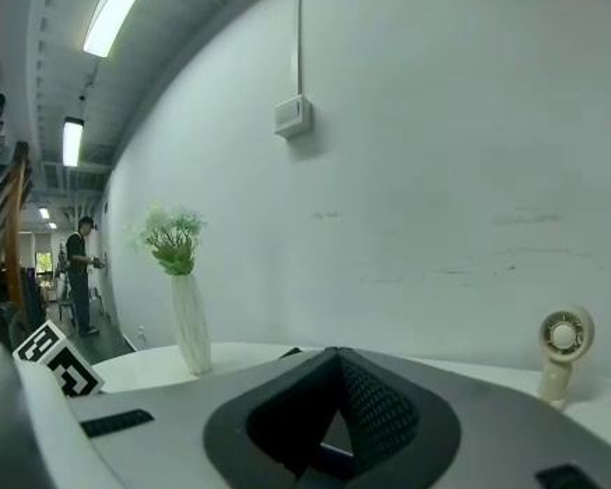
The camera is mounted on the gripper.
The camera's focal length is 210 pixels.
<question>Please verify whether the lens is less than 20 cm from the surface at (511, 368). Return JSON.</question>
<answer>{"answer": false}</answer>
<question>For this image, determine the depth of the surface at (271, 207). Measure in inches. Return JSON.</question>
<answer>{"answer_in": 23}</answer>
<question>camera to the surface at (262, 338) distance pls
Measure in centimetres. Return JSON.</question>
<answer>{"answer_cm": 62}</answer>
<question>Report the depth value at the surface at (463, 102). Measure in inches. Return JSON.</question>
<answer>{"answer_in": 12}</answer>
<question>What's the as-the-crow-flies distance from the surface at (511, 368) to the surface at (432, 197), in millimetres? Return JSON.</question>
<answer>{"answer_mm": 373}</answer>
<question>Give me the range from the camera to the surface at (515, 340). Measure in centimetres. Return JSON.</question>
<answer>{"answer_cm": 25}</answer>
